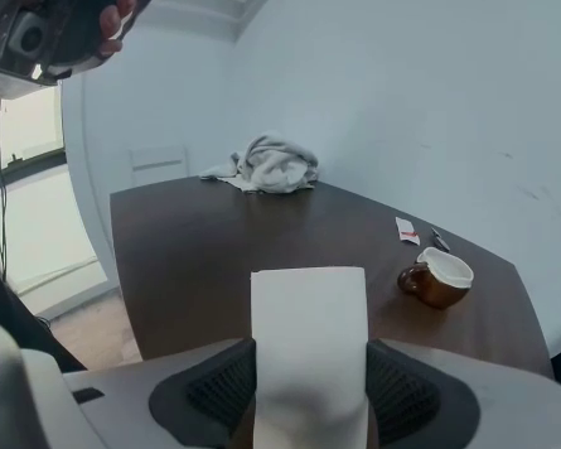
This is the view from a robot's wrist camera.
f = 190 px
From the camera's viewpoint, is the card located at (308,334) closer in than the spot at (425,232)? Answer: yes
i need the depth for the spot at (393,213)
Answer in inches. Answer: 25.5 inches
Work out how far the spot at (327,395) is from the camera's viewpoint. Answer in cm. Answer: 6.9 centimeters
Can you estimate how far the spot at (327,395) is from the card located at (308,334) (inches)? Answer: 1.3 inches
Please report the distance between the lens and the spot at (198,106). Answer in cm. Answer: 128.4 centimeters
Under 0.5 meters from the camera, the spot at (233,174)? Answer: no
